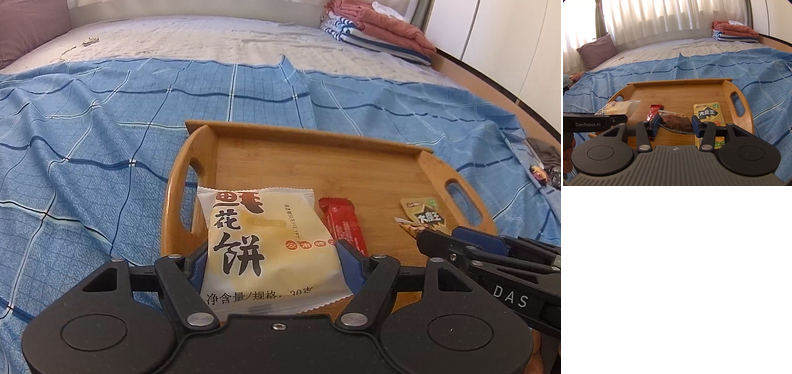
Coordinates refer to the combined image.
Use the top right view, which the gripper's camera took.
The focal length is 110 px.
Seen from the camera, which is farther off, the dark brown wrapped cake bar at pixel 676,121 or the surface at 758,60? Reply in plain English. In terms of distance to the camera, between the dark brown wrapped cake bar at pixel 676,121 and the surface at 758,60 the larger belongs to the surface at 758,60.
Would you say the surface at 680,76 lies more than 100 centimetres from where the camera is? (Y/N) N
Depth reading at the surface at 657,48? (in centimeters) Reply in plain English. The depth of the surface at 657,48 is 105 centimetres.
